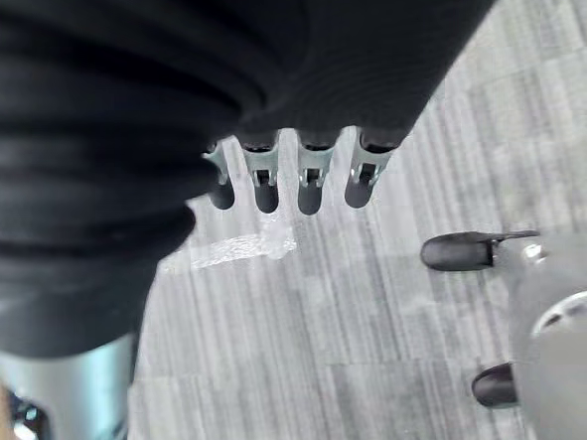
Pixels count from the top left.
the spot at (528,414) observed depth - 184 mm
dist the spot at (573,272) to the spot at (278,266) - 519 mm
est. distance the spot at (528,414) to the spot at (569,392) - 40 mm
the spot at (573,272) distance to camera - 224 mm
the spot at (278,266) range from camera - 689 mm
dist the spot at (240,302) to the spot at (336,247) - 269 mm
